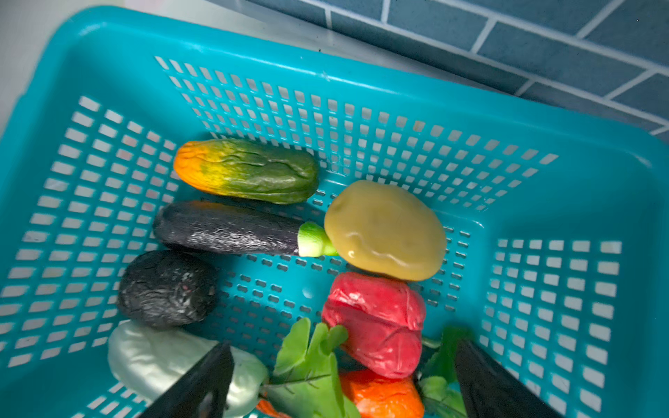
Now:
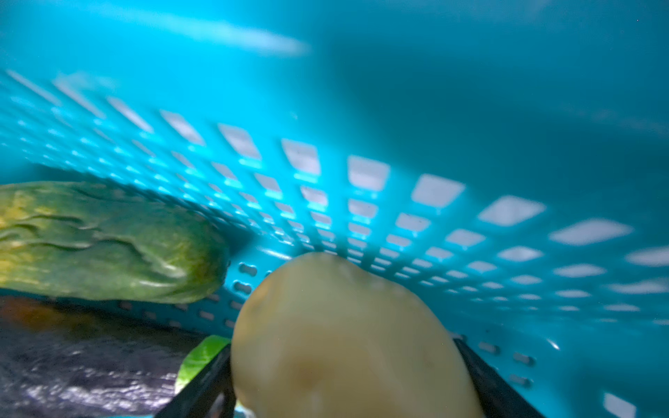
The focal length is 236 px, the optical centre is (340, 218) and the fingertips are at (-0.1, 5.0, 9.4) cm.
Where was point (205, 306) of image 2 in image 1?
[298, 210]
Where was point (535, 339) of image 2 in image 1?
[471, 223]
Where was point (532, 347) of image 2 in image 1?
[469, 228]
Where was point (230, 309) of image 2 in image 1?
[312, 212]
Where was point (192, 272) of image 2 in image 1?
[312, 177]
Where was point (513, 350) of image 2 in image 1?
[459, 230]
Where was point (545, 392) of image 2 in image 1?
[473, 246]
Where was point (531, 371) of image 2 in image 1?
[468, 239]
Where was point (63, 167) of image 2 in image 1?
[230, 133]
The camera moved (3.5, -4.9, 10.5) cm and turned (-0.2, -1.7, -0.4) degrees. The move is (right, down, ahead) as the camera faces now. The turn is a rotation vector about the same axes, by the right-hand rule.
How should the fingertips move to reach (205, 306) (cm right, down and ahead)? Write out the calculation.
In image 1: (298, 210)
Lens distortion: small
Without the rotation = (298, 210) rotated by (0.2, 1.7, 0.4) degrees = (305, 209)
Shift in x = 305 - 205 = 100 px
Pixels from centre = 305 - 340 = -35 px
Depth = (focal length · move right - pixels from centre · move ahead) / shift = (236 · 3.5 - (-35) · 10.5) / 100 = (826 - (-367.5)) / 100 = 1193.5 / 100 = 11.9 cm
Right of the camera ≈ -6.8 cm
Down from the camera ≈ 4.1 cm
From the fingertips = (right, down, depth) - fingertips = (-6.8, 4.1, 11.9) - (-0.1, 5.0, 9.4) = (-6.7, -0.9, 2.5) cm
If I closed now, would that point be between the fingertips? no
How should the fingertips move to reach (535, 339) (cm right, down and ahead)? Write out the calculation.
In image 1: (471, 223)
Lens distortion: small
Without the rotation = (471, 223) rotated by (0.2, 1.7, 0.4) degrees = (480, 223)
Shift in y = 223 - 339 = -116 px
Pixels from centre = 223 - 218 = 5 px
Depth = (focal length · move down - pixels from centre · move ahead) / shift = (236 · (-4.9) - 5 · 10.5) / (-116) = (-1156.4 - 52.5) / (-116) = -1208.9 / (-116) = 10.4 cm
Right of the camera ≈ 8.6 cm
Down from the camera ≈ 5.0 cm
From the fingertips = (right, down, depth) - fingertips = (8.6, 5.0, 10.4) - (-0.1, 5.0, 9.4) = (8.7, 0.0, 1.0) cm
If I closed now, would that point be between the fingertips? no
